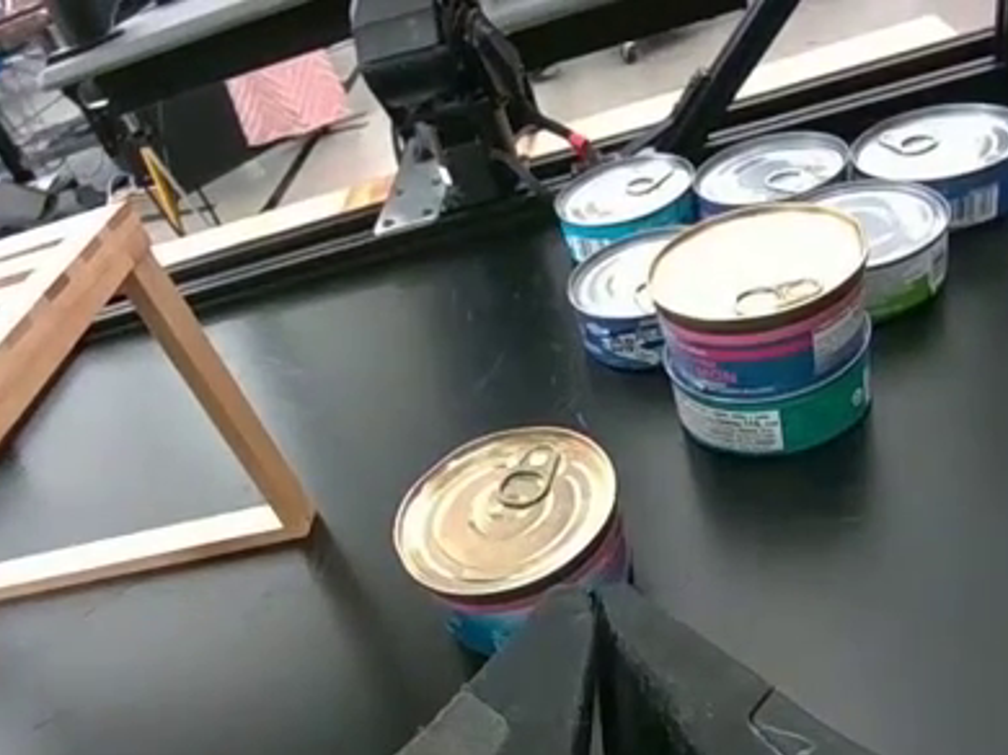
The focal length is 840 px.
farther item, the silver-lidded can @ (776, 166) vs the gold lid @ (505, 513) - The silver-lidded can
the gold lid @ (505, 513) span across - 8.5 cm
depth at the blue-labelled can @ (626, 197) - 50.2 cm
